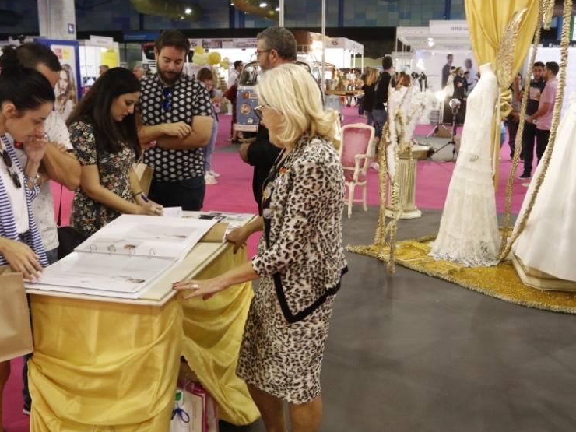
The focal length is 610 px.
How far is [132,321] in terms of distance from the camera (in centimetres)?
168

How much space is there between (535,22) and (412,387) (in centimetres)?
356

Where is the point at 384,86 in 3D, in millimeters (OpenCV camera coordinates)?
(1561, -2093, 9835)

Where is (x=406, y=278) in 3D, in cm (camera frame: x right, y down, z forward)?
(86, 45, 441)

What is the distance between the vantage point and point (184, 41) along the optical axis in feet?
8.93

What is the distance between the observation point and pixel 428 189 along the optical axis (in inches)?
303

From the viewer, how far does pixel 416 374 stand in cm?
298

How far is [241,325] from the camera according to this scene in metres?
2.71

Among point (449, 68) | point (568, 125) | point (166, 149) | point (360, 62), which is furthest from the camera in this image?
point (360, 62)

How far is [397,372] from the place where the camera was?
3.01m

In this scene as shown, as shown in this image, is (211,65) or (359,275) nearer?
(359,275)

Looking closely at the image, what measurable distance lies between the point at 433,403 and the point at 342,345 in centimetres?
69

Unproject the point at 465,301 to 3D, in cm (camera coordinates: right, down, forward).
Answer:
(115, 56, 395)

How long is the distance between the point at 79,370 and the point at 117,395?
13cm

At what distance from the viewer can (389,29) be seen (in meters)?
20.9

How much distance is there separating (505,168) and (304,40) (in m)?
5.18

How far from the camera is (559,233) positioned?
3999 millimetres

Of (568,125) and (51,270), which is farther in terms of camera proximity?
(568,125)

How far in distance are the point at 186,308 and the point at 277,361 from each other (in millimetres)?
484

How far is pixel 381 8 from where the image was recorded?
21.4 metres

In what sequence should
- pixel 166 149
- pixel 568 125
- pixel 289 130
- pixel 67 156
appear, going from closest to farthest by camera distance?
1. pixel 289 130
2. pixel 67 156
3. pixel 166 149
4. pixel 568 125

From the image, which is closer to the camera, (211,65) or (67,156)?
(67,156)

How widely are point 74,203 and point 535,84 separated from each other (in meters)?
8.64
